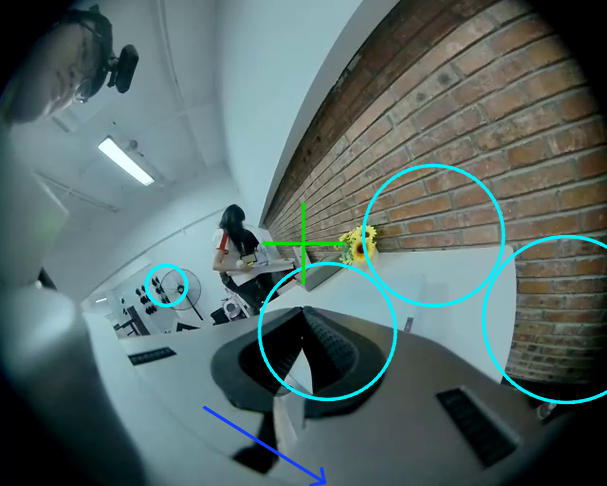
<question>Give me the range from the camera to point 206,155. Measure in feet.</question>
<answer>7.4 feet.</answer>
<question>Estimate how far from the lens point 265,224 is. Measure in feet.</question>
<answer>9.3 feet.</answer>
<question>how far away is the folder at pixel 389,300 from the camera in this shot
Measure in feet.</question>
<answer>1.1 feet.</answer>
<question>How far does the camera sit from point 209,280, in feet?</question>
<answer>8.4 feet.</answer>
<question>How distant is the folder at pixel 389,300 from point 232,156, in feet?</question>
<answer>8.2 feet.</answer>
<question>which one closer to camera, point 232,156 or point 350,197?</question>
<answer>Point 350,197.</answer>
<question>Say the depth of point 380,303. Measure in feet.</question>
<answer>1.1 feet.</answer>
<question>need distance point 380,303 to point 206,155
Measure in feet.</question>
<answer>11.2 feet.</answer>
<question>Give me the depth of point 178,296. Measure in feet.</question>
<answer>7.1 feet.</answer>
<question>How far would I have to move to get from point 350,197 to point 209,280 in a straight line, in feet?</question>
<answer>10.1 feet.</answer>
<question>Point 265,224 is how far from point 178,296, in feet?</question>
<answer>7.5 feet.</answer>
